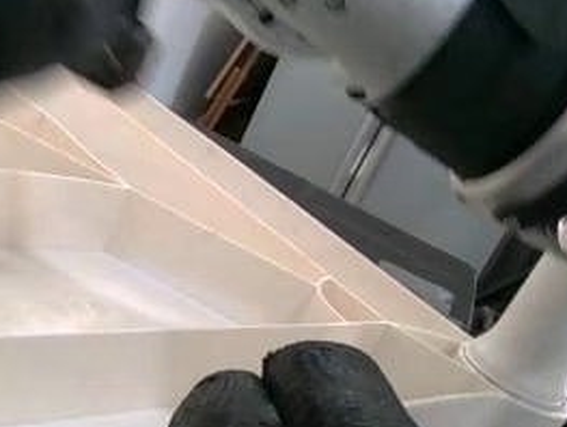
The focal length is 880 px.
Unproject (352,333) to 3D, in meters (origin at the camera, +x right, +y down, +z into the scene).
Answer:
(0.026, 0.046, 0.335)

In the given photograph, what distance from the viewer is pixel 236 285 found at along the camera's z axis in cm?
37.5

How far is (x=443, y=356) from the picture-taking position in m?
0.359

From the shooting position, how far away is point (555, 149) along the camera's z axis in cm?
24.2

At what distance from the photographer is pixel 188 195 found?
1.425 ft

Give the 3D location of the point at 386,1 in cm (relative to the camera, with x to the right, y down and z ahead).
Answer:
(2.5, -5.2, 22.7)

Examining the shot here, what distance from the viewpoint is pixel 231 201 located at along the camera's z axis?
1.441 ft

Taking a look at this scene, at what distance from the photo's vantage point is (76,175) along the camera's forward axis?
383mm

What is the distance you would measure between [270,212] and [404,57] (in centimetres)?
21.3

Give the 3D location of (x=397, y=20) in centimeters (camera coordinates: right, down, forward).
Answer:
(2.8, -4.8, 22.9)

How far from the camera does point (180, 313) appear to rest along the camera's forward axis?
0.364 metres

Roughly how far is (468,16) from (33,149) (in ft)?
0.720

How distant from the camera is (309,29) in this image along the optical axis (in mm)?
237

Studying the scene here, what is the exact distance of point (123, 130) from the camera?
1.569 feet
